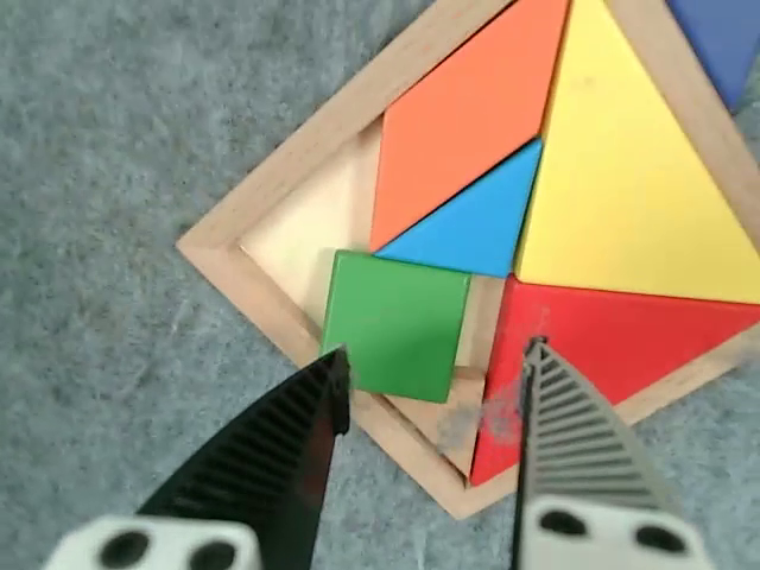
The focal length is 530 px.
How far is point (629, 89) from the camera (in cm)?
11.7
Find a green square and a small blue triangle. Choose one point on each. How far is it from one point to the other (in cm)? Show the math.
Green square: pixel (394, 311), depth ≈ 14.0 cm
Small blue triangle: pixel (470, 234), depth ≈ 13.2 cm
Difference across the image ≈ 2.7 cm
Depth difference = 14.0 − 13.2 = 0.8 cm
Distance = √(difference across the image² + depth difference²) = √(2.7² + 0.8²) = 2.8 cm
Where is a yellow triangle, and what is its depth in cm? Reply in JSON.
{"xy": [629, 214], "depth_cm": 12.8}
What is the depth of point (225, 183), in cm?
14.0
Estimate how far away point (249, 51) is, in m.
0.127
